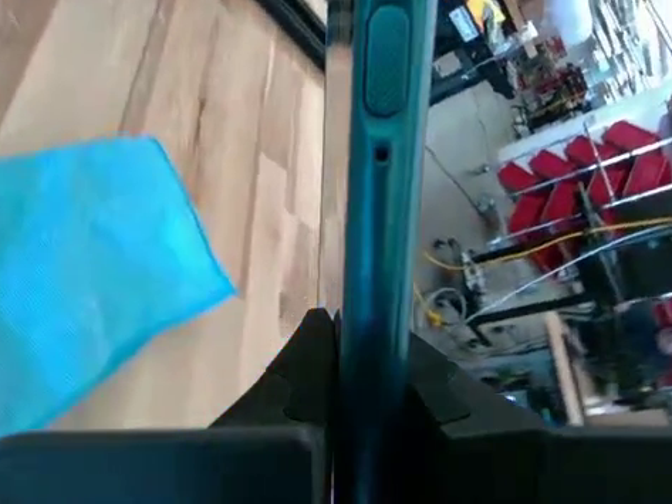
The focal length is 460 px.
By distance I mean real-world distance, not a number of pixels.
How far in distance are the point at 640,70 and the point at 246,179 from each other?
4.901m

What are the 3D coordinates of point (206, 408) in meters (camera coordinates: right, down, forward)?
(-0.103, 0.124, 0.360)

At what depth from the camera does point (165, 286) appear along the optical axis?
0.308 m

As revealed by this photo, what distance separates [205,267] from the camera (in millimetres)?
330

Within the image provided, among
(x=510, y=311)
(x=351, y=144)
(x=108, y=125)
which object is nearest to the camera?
(x=351, y=144)

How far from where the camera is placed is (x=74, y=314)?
257mm

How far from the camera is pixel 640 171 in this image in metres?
3.915

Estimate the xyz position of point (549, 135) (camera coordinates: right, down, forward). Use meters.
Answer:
(1.997, -1.097, 4.459)

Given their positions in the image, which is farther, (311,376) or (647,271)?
(647,271)

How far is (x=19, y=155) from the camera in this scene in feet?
0.919

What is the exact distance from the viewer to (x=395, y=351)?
0.069m

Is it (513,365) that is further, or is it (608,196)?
(608,196)

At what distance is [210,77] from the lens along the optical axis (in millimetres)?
464

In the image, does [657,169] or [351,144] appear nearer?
[351,144]

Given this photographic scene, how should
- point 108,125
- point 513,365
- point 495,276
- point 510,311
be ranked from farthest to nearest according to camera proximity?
point 495,276 > point 510,311 > point 513,365 > point 108,125

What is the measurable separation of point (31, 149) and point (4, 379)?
0.151 meters

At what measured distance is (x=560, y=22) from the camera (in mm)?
2619

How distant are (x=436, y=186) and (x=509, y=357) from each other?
1.448m

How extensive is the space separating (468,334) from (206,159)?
3.062 m

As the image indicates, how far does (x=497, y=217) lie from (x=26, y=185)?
15.009 feet

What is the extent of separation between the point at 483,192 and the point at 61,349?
186.75 inches

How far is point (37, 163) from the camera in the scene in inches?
10.79

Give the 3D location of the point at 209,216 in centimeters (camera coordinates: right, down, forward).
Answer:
(-11.4, -3.2, 40.8)
